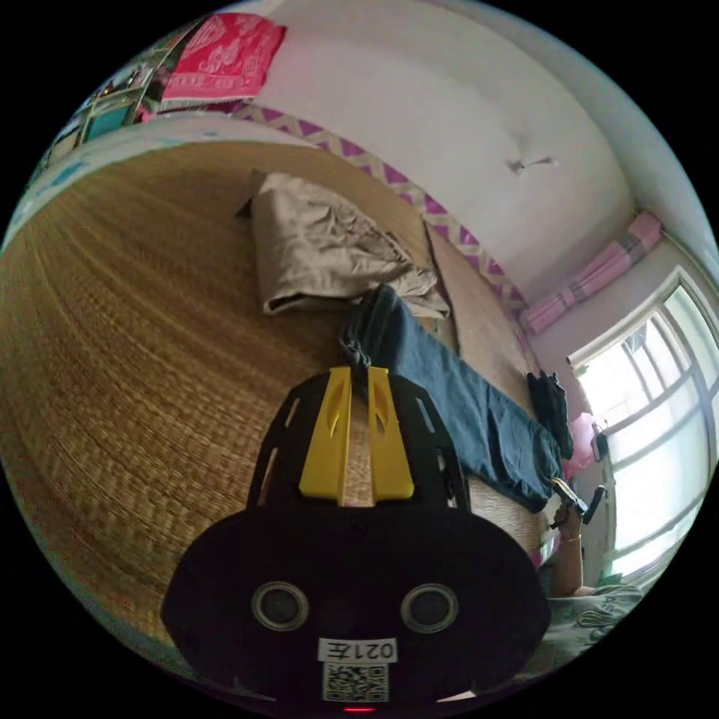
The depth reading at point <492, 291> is 151 centimetres.
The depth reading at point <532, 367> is 117 centimetres.
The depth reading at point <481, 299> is 105 centimetres.
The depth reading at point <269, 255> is 21 centimetres.
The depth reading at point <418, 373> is 32 centimetres.
